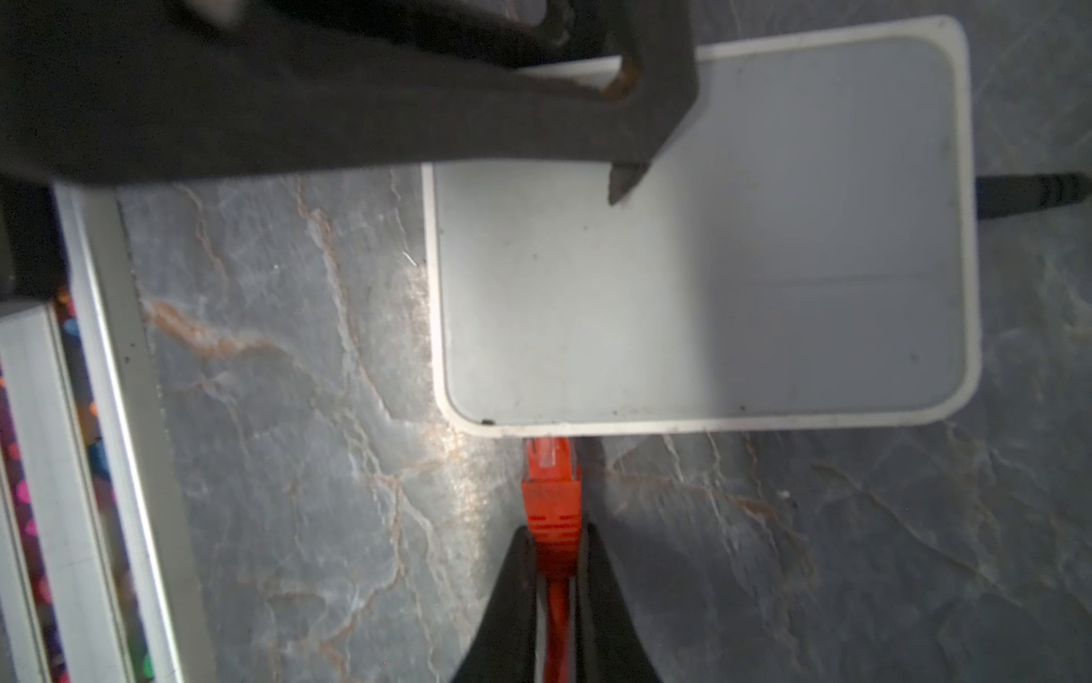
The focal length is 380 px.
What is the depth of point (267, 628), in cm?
11.0
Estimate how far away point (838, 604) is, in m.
0.09
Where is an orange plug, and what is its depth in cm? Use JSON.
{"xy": [552, 491], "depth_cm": 8.6}
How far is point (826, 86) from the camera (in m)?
0.07
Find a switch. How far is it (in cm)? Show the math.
Position in the image: (738, 248)
Endpoints: (426, 246), (975, 218)
Apparent span = sqrt((975 - 426)**2 + (246 - 218)**2) = 550 px
True span ~ 10.7 cm
Distance = focal length * true span / apparent span = 380 * 10.7 / 550 = 7.4 cm
